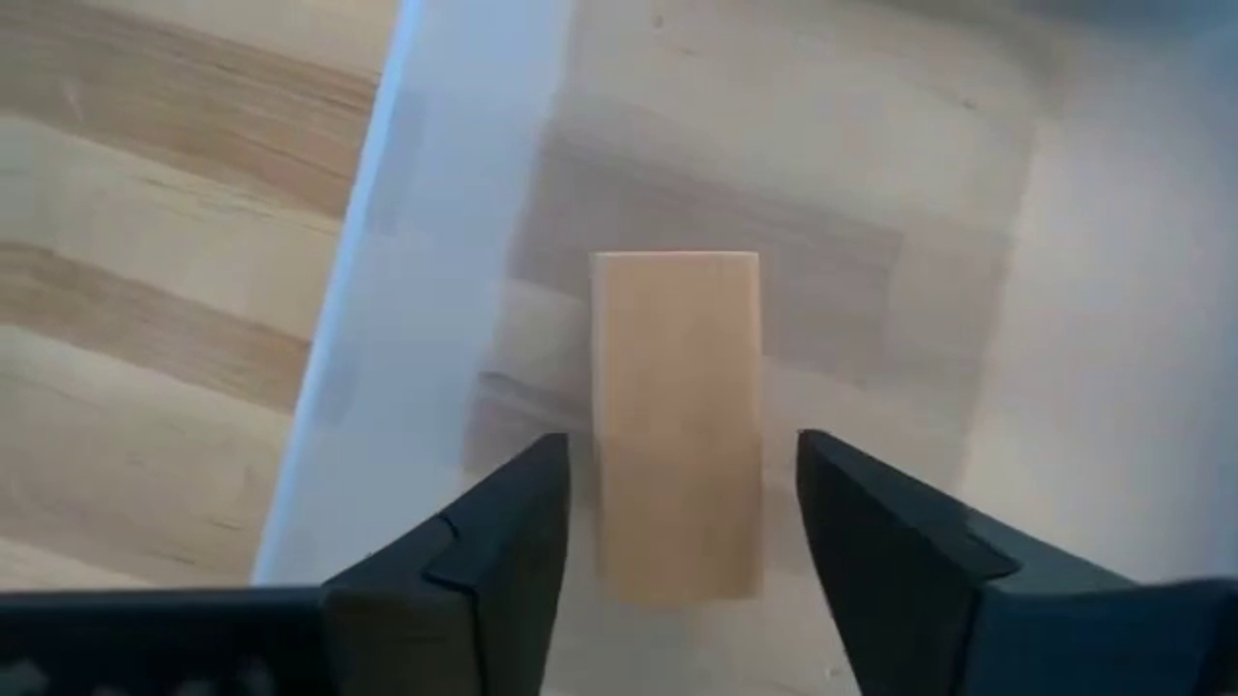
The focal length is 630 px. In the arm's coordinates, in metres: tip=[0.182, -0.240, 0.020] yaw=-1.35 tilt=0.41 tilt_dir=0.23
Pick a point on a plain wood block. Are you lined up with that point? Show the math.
Plain wood block: pixel (677, 300)
Going straight down, the gripper lands at: (691, 456)
Offset right in the image ≈ -0.002 m
Offset up in the image ≈ 0.027 m
Image right, in the arm's axes = (cos(yaw), sin(yaw)) = (cos(-1.35), sin(-1.35)) = (0.219, -0.976)
Image up, in the arm's axes = (-sin(yaw), cos(yaw)) = (0.976, 0.219)
Move = offset right × image right + offset up × image up = -0.002 × (0.219, -0.976) + 0.027 × (0.976, 0.219) = (0.026, 0.008) m
New position = tip + move = (0.182, -0.240) + (0.026, 0.008) = (0.208, -0.232) m
Distance to move = √(0.026² + 0.008²) = 0.027 m
Lined up (within 0.02 m)? 0.027 ≥ 0.02, so no
